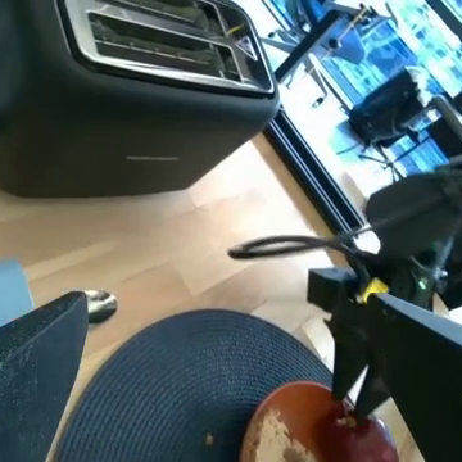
How much should the hand move up or down, in its own frame, to line up with the red fruit at (357, 442) (m)?
0.264 metres down.

Along the tool's pointing axis, how far past the tip is the red fruit at (357, 442) (m)?
Roughly 0.206 metres.

What lateral offset do the fingertips have to make up to be aligned with the red fruit at (357, 442) (m)?
0.153 metres to the right.

